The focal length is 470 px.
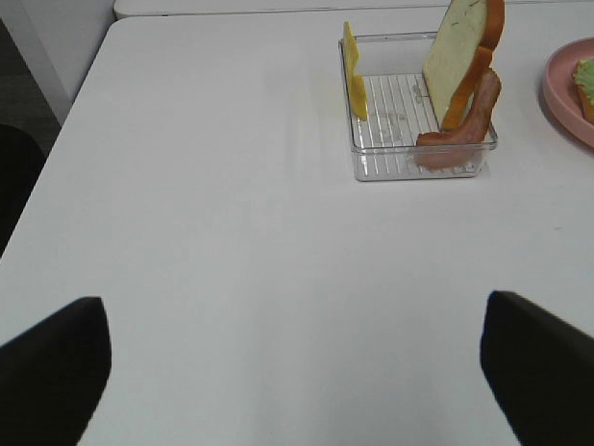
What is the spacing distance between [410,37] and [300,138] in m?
0.186

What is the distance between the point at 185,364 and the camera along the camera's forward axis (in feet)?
1.199

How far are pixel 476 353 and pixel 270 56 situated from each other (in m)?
0.435

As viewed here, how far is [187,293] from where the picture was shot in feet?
1.321

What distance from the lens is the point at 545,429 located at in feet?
0.322

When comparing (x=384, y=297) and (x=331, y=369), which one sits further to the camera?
(x=384, y=297)

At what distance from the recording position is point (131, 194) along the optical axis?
1.552 ft

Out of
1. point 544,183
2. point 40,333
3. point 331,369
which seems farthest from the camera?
point 544,183

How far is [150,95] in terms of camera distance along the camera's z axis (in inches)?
22.43

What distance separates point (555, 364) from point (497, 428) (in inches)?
10.83

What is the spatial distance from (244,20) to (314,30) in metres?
0.103

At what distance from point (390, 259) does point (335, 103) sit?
22.1 cm

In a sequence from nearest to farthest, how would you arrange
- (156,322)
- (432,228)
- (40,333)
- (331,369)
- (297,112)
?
(40,333)
(331,369)
(156,322)
(432,228)
(297,112)

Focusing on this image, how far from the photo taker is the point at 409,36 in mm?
554

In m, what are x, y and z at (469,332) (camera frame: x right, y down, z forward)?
(0.133, 0.084, 0.373)

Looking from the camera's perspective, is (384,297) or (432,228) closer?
(384,297)

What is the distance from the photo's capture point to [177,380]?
0.359 metres

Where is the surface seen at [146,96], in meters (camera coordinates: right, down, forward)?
(-0.182, -0.153, 0.569)

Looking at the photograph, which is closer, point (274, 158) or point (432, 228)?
point (432, 228)

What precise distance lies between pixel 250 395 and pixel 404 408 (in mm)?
109

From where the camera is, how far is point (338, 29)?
64.6 centimetres

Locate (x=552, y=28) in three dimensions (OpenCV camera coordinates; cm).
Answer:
(33.9, -25.9, 62.7)

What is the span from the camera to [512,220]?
43.8 cm
